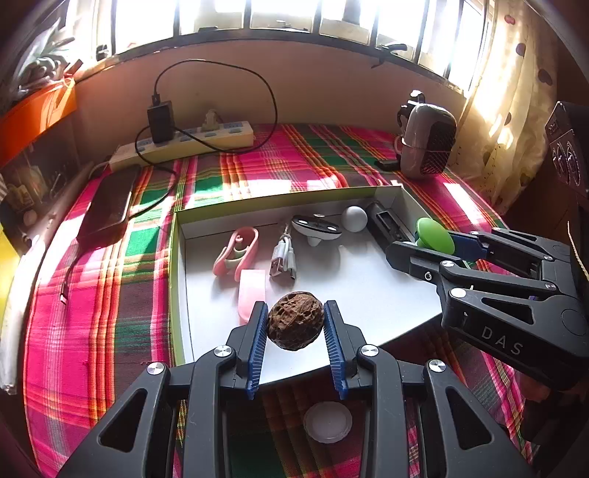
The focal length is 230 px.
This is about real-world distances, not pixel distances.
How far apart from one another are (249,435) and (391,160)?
0.425m

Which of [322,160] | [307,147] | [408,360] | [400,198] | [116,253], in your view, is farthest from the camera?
[307,147]

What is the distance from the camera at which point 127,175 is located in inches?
10.13

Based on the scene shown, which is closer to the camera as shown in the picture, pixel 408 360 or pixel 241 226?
pixel 408 360

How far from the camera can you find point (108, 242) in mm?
185

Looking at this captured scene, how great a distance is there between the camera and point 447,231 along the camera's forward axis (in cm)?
13.4

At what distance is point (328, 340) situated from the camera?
0.318 ft

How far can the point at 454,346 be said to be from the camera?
15.0cm

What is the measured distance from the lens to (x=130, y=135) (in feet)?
1.111

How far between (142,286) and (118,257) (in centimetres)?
5.1

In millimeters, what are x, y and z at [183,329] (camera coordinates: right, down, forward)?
(-72, 52, 130)

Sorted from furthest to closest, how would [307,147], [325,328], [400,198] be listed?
[307,147] > [400,198] > [325,328]

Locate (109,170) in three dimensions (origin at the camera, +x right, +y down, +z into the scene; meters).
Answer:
(-0.317, -0.136, 0.276)

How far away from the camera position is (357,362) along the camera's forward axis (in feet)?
0.247

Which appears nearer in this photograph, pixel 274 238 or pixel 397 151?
pixel 274 238

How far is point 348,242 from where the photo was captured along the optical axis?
215mm

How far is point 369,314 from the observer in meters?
0.167

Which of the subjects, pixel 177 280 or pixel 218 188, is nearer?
pixel 177 280

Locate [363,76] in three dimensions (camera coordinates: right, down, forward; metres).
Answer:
(0.158, -0.396, 0.387)

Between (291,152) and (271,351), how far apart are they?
30.3 centimetres

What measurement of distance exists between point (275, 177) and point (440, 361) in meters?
0.269

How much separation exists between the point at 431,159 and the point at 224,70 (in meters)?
0.410

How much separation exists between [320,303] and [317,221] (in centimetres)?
10.8
